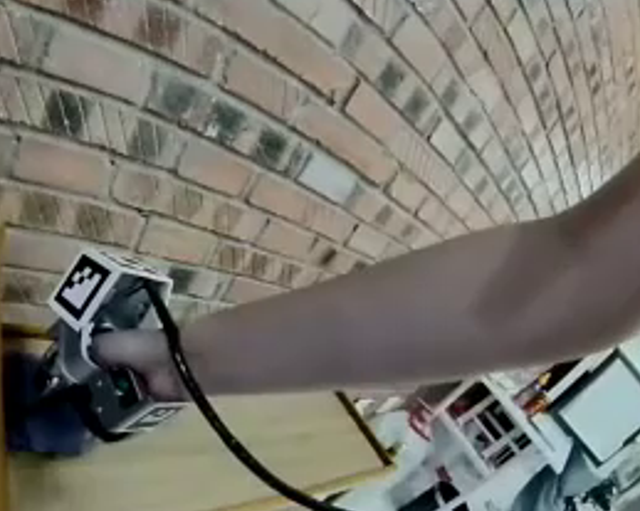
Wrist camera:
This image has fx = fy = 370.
Which has the larger depth value, point [105, 218] or point [320, 393]?

Point [320, 393]

between point [218, 50] and point [411, 487] which is further from camera

Point [411, 487]

Could you tell me how far apart point [33, 129] and point [411, 487] really are?

About 192.6cm

i need the depth for point [30, 159]

About 35.0cm

Say the depth of point [48, 186].

About 37.6cm

What's the camera's distance to point [33, 129]?

About 33.9cm

Not the pixel distance, the real one: how far is point [48, 186] from point [105, 218]?

About 8.5cm

